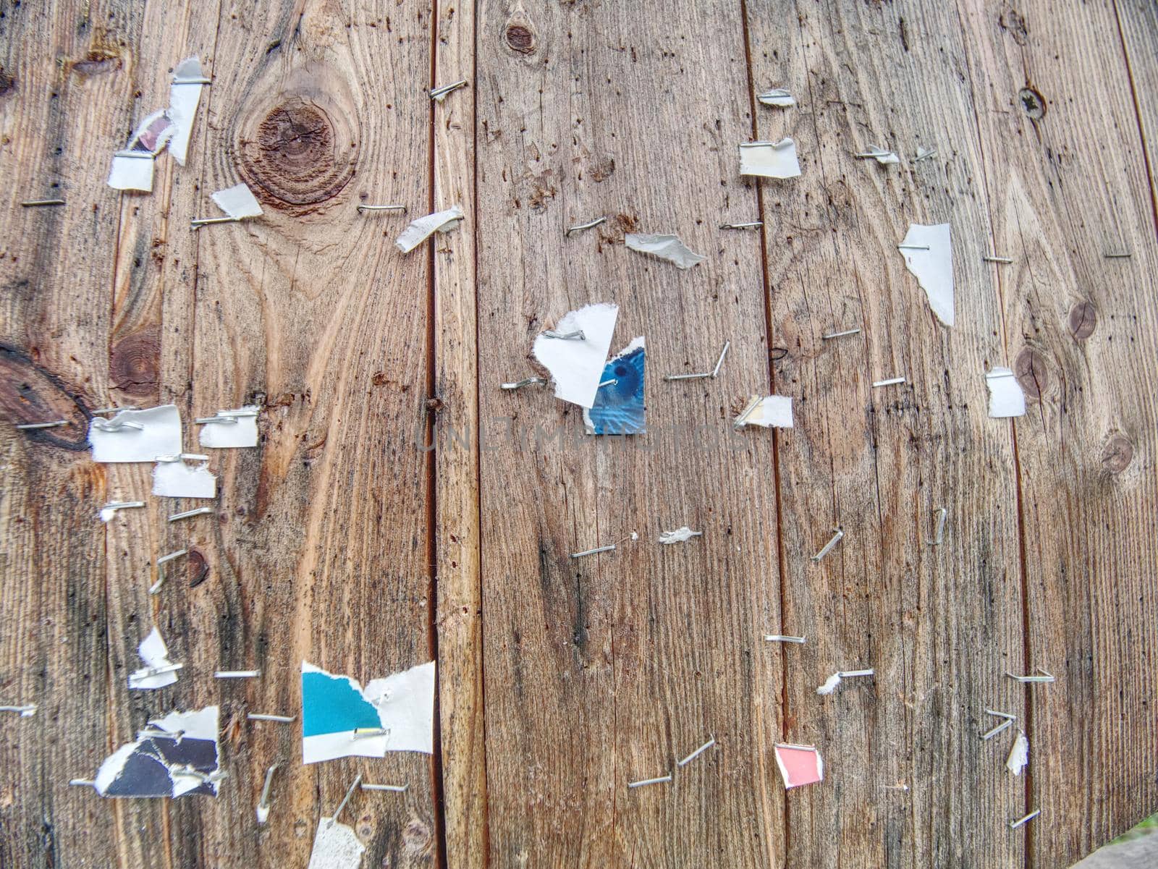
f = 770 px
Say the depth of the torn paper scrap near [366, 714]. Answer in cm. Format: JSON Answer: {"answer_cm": 21.0}
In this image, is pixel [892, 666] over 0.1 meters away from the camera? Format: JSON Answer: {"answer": true}
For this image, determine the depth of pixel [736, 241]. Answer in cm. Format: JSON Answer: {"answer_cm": 22.9}
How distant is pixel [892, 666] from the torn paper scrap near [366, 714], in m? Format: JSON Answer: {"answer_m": 0.151}
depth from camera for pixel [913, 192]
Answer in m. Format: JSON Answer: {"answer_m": 0.239}
